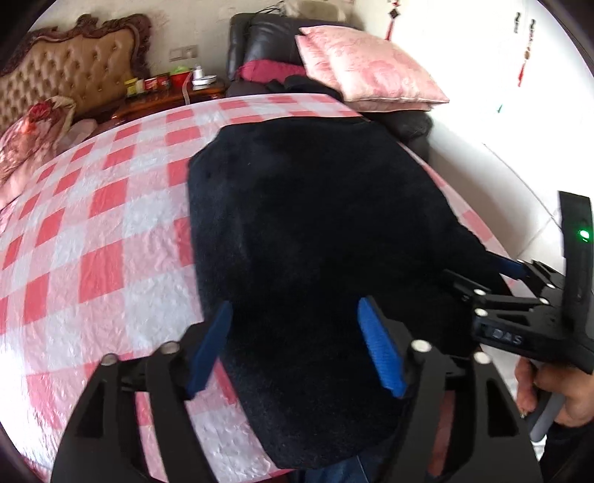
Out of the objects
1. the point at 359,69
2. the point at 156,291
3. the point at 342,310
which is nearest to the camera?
the point at 342,310

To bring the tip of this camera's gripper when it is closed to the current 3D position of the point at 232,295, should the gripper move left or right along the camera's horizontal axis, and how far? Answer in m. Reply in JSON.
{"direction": "left", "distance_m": 0.036}

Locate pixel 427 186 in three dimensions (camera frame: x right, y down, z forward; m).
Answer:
(0.136, -0.061, 0.204)

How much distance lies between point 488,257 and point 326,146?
0.633 feet

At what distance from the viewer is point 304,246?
149 millimetres

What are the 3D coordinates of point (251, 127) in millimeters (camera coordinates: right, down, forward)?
(-46, -121, 210)

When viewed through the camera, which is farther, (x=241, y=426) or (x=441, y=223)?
(x=441, y=223)

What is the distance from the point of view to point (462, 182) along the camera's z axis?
819mm

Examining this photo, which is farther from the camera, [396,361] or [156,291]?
[156,291]

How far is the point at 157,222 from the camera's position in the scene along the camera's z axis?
199 millimetres

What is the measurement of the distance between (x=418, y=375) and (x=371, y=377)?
0.137 ft

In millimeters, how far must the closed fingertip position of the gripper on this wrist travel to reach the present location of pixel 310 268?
24

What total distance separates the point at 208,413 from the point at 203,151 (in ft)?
0.755

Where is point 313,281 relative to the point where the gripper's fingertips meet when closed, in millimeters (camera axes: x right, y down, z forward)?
(11, -13, 4)

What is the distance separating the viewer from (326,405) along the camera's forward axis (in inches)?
3.29

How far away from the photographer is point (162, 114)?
37.4cm

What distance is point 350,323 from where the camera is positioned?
0.385 feet

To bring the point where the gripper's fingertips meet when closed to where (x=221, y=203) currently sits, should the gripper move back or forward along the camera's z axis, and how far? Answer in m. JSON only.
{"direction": "forward", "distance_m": 0.036}

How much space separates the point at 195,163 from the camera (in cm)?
20.3

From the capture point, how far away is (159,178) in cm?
24.1

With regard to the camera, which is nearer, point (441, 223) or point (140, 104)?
point (441, 223)

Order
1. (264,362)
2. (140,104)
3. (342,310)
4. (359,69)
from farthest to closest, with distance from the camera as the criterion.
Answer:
(140,104)
(359,69)
(342,310)
(264,362)

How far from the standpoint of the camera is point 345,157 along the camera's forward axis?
21.2cm

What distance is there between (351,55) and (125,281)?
3.201 feet

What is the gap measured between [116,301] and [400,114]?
44.31 inches

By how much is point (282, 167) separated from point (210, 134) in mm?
205

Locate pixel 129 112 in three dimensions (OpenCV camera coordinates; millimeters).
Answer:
(-780, -622, 729)
